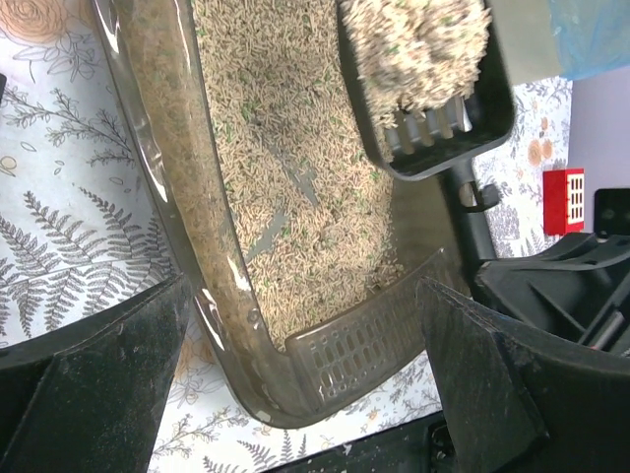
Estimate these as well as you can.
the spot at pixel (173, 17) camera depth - 17.8 centimeters
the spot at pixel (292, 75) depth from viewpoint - 31.9 centimeters
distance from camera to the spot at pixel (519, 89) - 53.8 centimeters
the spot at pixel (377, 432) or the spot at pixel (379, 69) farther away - the spot at pixel (377, 432)
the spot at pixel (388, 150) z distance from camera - 22.0 centimeters
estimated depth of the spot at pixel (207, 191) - 20.4 centimeters
